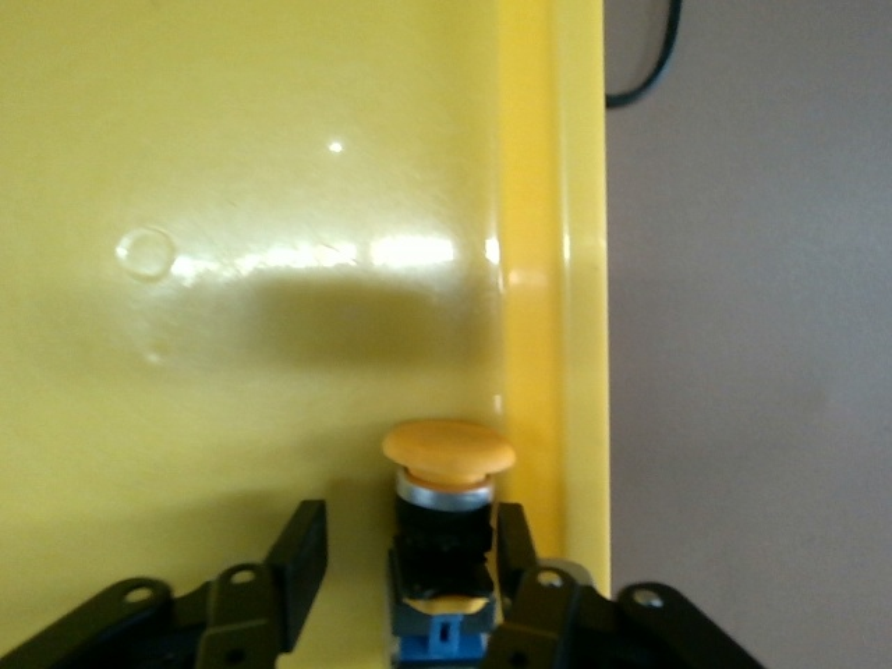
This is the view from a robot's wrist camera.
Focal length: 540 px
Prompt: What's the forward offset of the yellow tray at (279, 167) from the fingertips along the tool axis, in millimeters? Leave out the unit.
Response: 13

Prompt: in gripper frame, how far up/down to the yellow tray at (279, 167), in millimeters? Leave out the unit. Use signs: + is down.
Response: -110

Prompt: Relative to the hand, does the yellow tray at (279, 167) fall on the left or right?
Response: left

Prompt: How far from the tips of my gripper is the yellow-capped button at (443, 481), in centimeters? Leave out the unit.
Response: 2.3

